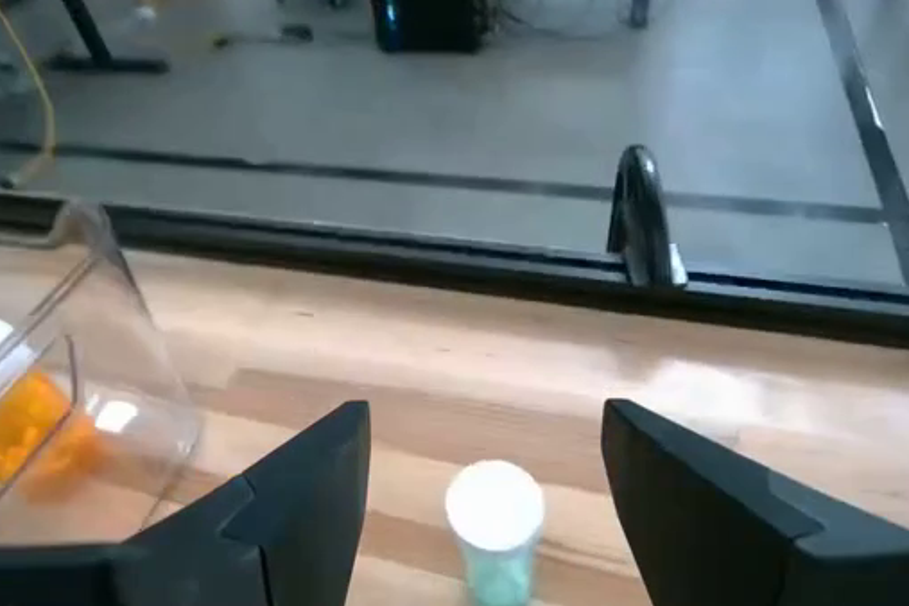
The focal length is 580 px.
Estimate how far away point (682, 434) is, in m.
0.09
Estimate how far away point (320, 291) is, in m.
0.32
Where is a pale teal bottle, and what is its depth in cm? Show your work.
Location: (493, 531)
Edge pixels: (456, 536), (540, 536)
Size in pixels = 540 - 456 = 84 px
Actual size: about 2.3 cm
Depth = focal length * actual size / size in pixels = 580 * 2.3 / 84 = 15.9 cm
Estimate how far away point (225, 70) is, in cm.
264.0
